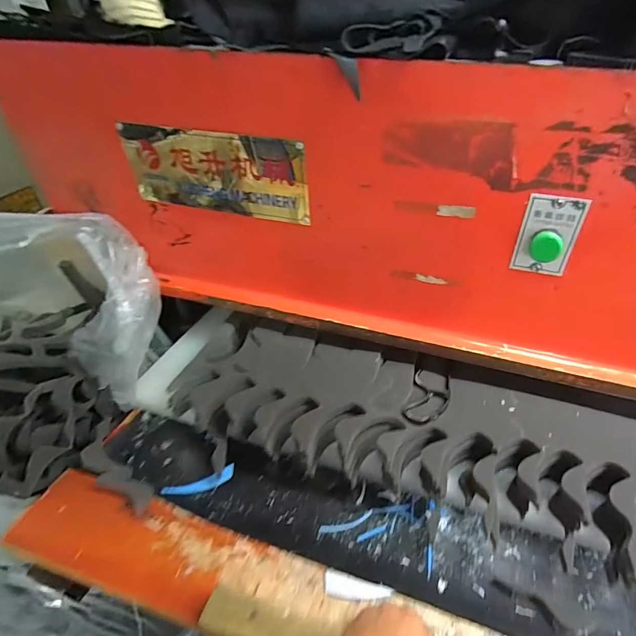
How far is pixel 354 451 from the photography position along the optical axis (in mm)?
516

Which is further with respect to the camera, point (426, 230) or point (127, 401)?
point (127, 401)

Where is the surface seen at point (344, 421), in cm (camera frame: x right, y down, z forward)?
(3.9, 14.3, 51.7)

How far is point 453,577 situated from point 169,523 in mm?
372

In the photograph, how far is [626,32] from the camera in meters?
0.38

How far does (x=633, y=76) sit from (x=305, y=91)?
312mm

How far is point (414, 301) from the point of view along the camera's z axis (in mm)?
550

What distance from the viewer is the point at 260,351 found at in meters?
0.66

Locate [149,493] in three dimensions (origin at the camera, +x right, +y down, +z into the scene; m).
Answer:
(-0.232, 0.250, 0.554)

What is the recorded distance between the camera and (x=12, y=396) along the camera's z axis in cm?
62.4

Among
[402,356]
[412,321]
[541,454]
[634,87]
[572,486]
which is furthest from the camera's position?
[402,356]

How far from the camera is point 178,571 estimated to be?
0.46m

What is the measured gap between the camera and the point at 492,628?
386 mm

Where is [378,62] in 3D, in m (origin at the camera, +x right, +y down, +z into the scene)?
(0.064, -0.247, 0.412)

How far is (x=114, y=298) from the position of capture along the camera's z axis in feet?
2.07

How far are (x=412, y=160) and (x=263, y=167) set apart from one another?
0.20 metres

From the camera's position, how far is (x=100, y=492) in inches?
22.00

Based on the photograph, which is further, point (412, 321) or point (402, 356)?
point (402, 356)

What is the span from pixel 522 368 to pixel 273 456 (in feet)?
1.22

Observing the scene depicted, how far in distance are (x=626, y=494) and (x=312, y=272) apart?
0.50 m

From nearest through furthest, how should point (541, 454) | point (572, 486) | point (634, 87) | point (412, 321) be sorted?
1. point (634, 87)
2. point (572, 486)
3. point (541, 454)
4. point (412, 321)

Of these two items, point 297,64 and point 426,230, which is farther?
point 426,230

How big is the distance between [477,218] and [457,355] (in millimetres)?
196
